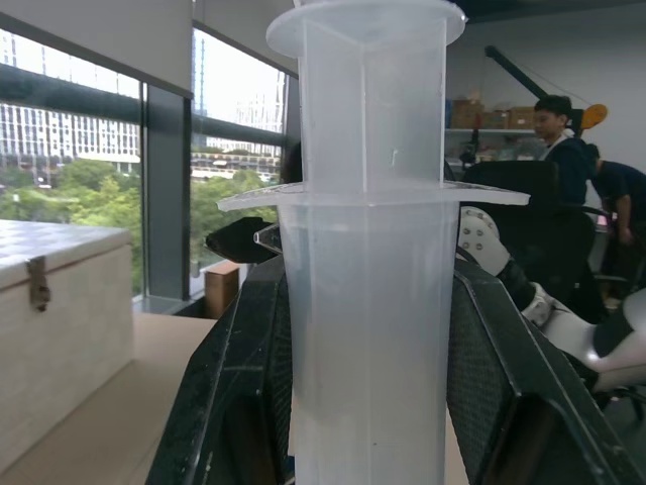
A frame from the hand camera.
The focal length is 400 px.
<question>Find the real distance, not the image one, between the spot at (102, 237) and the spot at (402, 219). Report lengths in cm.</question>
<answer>43.2 cm</answer>
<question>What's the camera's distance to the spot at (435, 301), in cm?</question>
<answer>7.5 cm</answer>
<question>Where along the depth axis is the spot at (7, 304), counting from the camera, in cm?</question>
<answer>32.0 cm</answer>
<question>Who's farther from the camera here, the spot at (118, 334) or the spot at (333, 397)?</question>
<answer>the spot at (118, 334)</answer>
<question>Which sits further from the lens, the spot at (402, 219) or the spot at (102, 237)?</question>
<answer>the spot at (102, 237)</answer>
